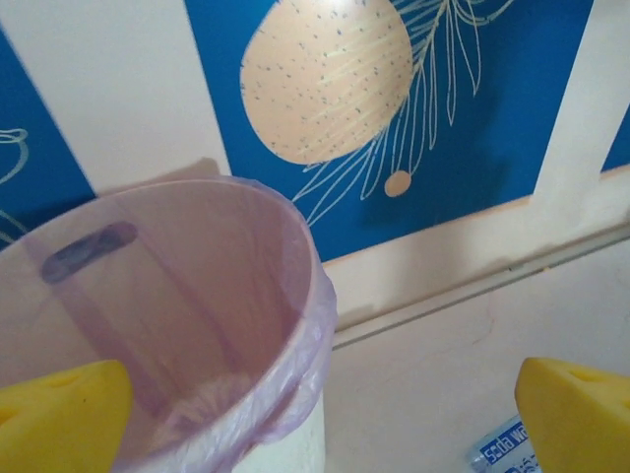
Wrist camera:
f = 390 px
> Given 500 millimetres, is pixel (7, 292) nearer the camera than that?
Yep
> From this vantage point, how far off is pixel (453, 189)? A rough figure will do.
Roughly 506 millimetres
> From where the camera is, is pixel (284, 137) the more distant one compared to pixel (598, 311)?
Nope
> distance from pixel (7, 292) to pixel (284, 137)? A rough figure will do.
Roughly 270 millimetres
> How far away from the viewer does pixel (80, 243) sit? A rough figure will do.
Roughly 354 millimetres
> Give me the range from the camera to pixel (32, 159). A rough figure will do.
Roughly 318 millimetres
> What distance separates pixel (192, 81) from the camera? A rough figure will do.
Roughly 326 millimetres
